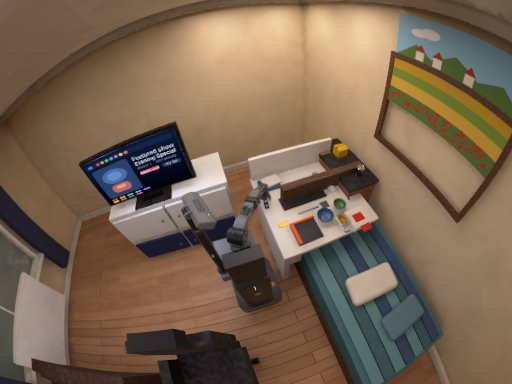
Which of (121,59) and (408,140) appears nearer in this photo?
(408,140)

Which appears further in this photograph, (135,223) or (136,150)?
(135,223)

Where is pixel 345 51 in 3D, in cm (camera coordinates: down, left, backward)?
(-150.7, -96.0, -166.1)

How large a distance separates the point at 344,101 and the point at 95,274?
14.119ft

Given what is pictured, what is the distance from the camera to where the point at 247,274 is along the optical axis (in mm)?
1166

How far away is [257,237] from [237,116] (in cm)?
176.1

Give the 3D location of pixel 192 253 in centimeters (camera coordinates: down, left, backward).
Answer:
(81.7, 84.3, -251.8)

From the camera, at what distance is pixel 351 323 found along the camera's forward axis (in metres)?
1.31

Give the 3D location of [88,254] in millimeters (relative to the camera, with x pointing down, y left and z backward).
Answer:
(1087, 2914, -2561)

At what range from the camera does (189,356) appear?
1189 millimetres

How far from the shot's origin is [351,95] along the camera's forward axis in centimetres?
190.4

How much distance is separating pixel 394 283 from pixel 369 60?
2073mm

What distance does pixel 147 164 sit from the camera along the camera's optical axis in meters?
1.64

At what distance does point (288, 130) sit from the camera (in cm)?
332.4

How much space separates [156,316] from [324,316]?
6.325 ft

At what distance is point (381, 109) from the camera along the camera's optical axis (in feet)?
4.90

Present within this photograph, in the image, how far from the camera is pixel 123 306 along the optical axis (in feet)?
6.58

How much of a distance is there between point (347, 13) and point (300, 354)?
3501 millimetres

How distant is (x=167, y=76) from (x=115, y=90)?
73.1cm

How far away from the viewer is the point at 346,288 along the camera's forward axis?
5.010 ft

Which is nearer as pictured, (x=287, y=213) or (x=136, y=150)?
(x=136, y=150)

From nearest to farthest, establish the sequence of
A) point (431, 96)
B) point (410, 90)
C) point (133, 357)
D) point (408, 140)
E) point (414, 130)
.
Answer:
point (431, 96)
point (410, 90)
point (414, 130)
point (408, 140)
point (133, 357)

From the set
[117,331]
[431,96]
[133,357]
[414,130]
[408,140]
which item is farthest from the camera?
[117,331]
